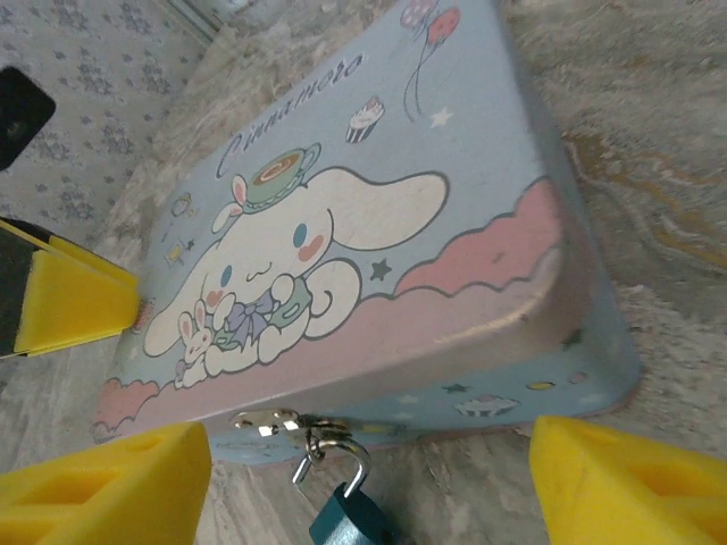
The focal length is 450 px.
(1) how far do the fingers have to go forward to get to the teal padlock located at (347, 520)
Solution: 20 millimetres
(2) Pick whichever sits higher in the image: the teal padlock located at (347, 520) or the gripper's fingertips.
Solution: the gripper's fingertips
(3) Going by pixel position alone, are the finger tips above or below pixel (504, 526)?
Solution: above
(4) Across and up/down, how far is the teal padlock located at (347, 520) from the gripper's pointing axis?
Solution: left: 7 millimetres, down: 56 millimetres
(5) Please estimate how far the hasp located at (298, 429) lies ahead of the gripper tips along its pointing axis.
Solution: 25 millimetres
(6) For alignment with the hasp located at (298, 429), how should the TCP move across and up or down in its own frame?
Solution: left: 20 millimetres, down: 23 millimetres
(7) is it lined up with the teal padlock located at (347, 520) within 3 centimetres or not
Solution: no
